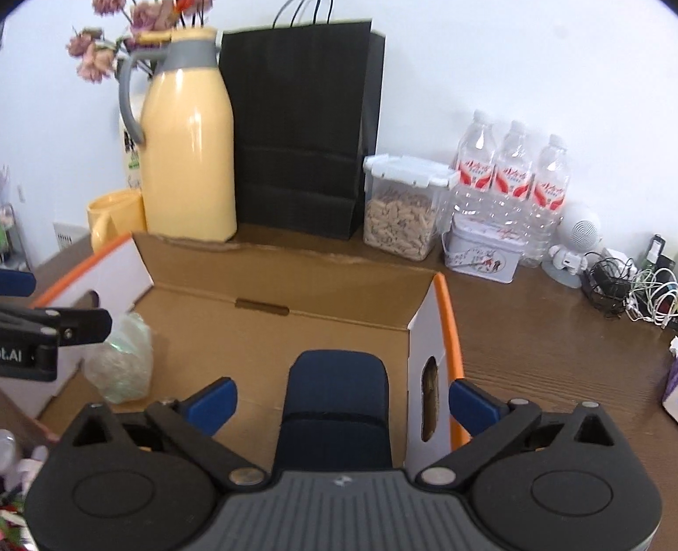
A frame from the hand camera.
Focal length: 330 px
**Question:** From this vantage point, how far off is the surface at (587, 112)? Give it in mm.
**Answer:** 367 mm

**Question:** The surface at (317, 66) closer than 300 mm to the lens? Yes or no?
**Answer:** No

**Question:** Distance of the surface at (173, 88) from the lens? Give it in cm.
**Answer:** 31.9 cm

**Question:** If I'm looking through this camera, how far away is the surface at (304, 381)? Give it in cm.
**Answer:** 21.7 cm

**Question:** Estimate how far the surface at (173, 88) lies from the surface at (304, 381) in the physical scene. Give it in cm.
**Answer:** 37.1 cm

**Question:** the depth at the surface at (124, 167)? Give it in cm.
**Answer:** 45.8 cm

